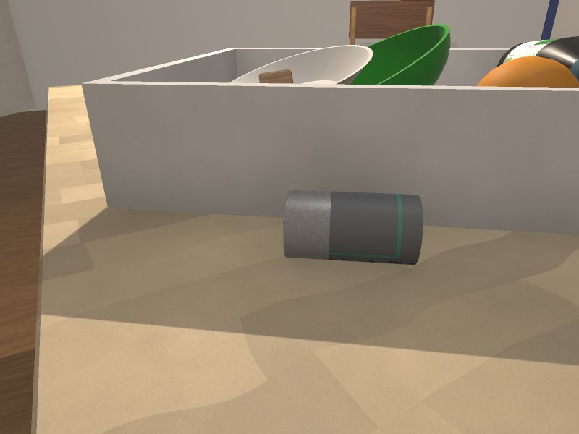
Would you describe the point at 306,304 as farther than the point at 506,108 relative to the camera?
No

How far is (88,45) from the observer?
12.199 feet

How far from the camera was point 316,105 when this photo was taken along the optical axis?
214 millimetres

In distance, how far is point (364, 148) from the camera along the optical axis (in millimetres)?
221

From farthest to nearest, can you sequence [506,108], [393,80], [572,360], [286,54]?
[286,54] → [393,80] → [506,108] → [572,360]

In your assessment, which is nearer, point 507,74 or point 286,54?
point 507,74

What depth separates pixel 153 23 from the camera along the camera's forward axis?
3558 millimetres

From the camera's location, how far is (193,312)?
6.57 inches

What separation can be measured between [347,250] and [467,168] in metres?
0.085

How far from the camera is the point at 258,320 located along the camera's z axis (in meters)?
0.162

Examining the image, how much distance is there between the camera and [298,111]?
0.712 ft

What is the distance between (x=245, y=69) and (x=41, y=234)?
33.2 cm

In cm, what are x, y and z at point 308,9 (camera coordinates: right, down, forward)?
(15.5, -167.3, 334.2)

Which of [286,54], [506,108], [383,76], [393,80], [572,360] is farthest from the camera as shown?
[286,54]

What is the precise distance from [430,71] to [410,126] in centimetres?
10.5

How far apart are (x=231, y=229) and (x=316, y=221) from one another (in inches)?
2.59

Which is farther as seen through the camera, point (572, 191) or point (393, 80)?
point (393, 80)

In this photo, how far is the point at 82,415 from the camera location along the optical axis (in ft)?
0.405

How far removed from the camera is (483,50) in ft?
1.473

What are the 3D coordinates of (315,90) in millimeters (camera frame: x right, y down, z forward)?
(13, -64, 211)

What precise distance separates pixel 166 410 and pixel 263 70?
342 mm

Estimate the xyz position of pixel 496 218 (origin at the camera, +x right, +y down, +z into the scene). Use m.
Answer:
(0.114, 0.001, 0.227)

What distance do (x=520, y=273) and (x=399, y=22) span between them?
2256mm
